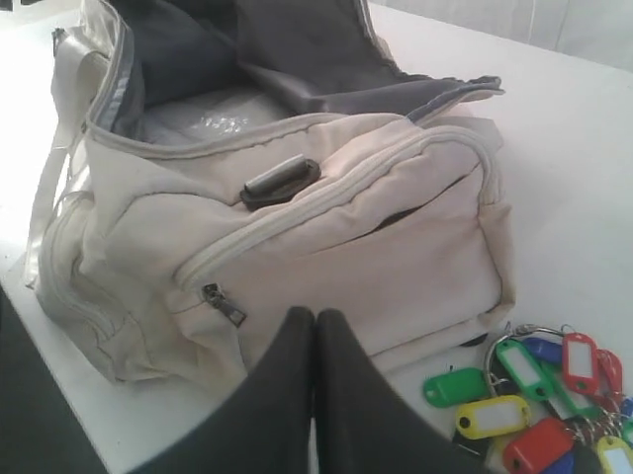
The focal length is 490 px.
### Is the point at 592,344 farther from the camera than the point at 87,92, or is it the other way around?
the point at 87,92

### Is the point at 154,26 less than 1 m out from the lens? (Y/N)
Y

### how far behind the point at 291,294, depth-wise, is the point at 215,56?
0.269 m

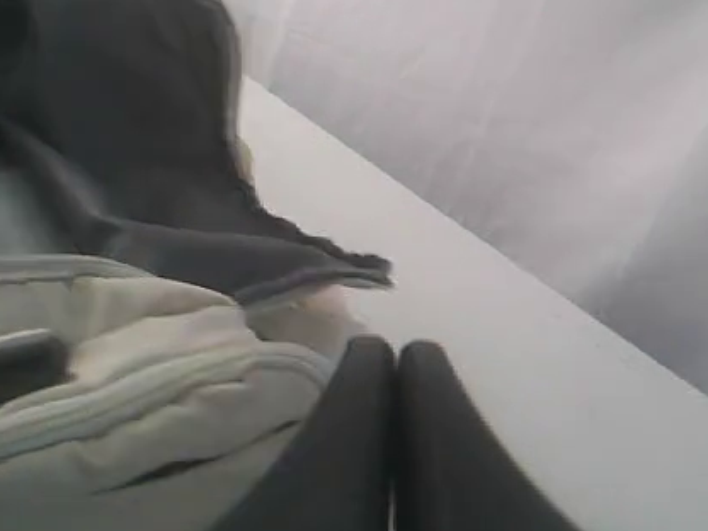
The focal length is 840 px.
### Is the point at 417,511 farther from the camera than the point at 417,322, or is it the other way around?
the point at 417,322

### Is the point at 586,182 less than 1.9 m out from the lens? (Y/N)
Y

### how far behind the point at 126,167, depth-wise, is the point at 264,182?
0.275 m

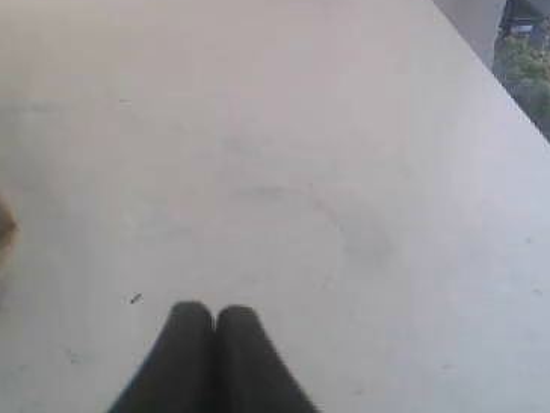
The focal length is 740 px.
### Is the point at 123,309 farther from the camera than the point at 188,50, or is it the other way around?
the point at 188,50

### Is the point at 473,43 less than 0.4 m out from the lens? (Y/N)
N

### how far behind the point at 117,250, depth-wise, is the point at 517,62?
1.791 m

